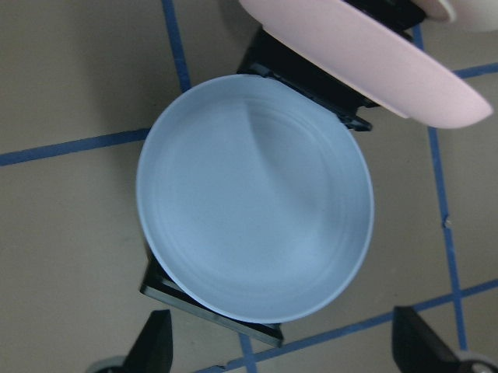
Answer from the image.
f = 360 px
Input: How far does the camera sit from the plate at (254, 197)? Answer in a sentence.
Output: The camera is 32.5 cm from the plate at (254, 197).
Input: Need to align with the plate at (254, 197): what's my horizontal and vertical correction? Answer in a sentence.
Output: Adjust 1.0 cm to the left and 3.0 cm up.
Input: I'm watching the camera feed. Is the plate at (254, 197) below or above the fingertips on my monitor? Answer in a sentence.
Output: The plate at (254, 197) appears above the fingertips in the frame.
